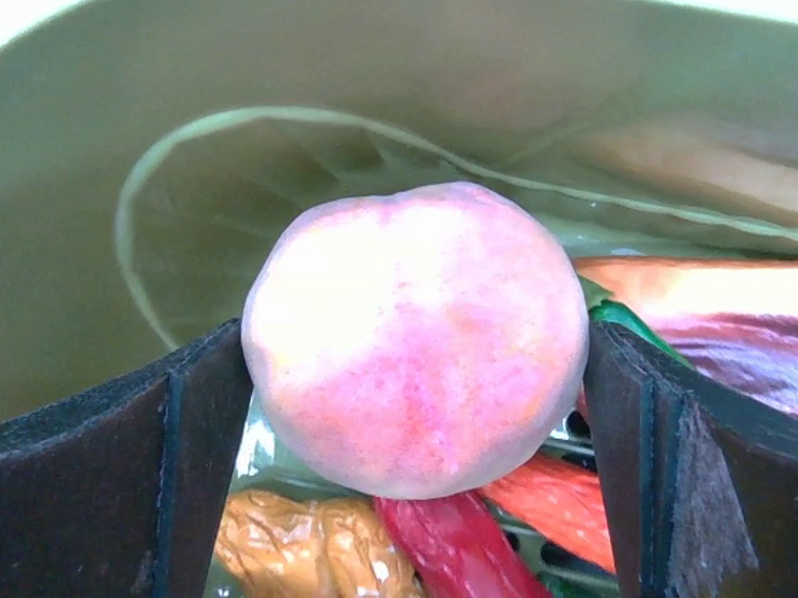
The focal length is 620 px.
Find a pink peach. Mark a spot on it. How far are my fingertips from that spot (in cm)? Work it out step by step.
Where the fingertips would meet: pixel (421, 334), depth ≈ 14.9 cm
Pink peach: pixel (416, 333), depth ≈ 11.8 cm
Forward = object depth - fingertip depth = 11.8 - 14.9 = -3.1 cm
Right of the fingertips ≈ 0.1 cm
Down from the fingertips ≈ -0.4 cm
Total distance = √(forward² + right² + down²) = √((-3.1)² + 0.1² + (-0.4)²) = 3.1 cm
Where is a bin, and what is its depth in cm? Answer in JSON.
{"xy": [22, 200], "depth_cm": 9.6}
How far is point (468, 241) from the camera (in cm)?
12.3
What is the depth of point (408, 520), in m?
0.188
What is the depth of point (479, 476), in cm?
12.6
